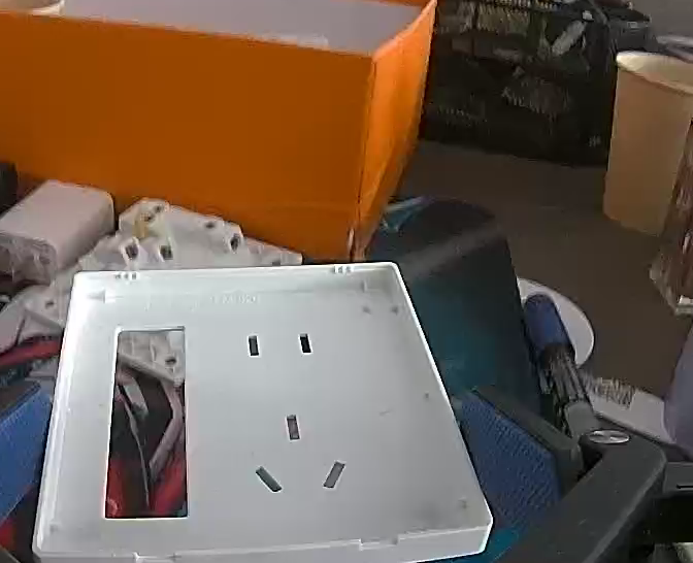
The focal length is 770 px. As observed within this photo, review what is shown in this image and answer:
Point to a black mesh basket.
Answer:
(519,86)

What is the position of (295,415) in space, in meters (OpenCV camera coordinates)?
(-0.010, 0.026, 0.147)

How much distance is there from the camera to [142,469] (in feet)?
0.770

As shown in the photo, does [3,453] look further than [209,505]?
No

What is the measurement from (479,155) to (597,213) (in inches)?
4.04

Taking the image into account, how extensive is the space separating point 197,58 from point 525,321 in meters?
0.180

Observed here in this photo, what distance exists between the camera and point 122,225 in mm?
311

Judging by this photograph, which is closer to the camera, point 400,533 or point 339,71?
point 400,533

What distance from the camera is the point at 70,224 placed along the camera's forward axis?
32.7 cm

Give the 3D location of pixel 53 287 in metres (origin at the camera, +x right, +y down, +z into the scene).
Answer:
(-0.126, 0.004, 0.317)

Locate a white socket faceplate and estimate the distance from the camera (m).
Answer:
(271, 416), 0.147 m

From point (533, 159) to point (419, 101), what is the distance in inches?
4.15

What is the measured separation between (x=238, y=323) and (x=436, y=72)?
39.8 centimetres

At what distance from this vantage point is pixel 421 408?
5.79 inches

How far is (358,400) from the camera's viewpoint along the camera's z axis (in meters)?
0.150

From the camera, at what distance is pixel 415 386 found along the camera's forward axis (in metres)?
0.153

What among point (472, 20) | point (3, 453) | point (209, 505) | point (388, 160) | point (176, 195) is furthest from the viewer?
point (472, 20)

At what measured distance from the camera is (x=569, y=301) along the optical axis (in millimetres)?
364

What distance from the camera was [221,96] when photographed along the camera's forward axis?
319mm
